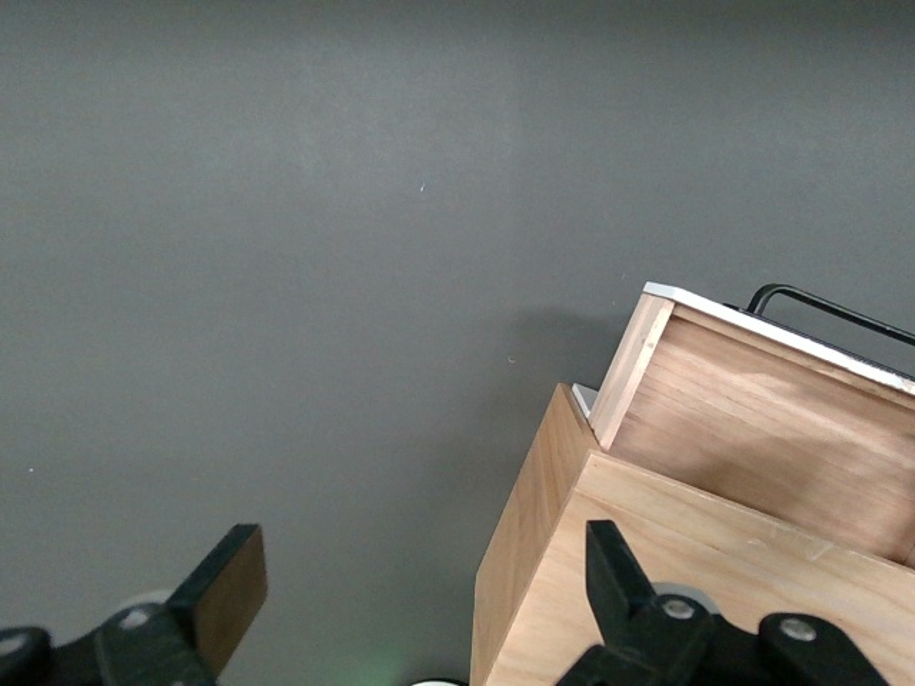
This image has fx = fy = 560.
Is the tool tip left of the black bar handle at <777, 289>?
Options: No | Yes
Yes
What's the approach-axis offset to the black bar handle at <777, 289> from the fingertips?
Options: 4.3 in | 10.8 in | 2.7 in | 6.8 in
10.8 in
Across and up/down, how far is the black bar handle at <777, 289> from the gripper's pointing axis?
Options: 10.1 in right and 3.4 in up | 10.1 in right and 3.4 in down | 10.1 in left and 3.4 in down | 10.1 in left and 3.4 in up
10.1 in right and 3.4 in up
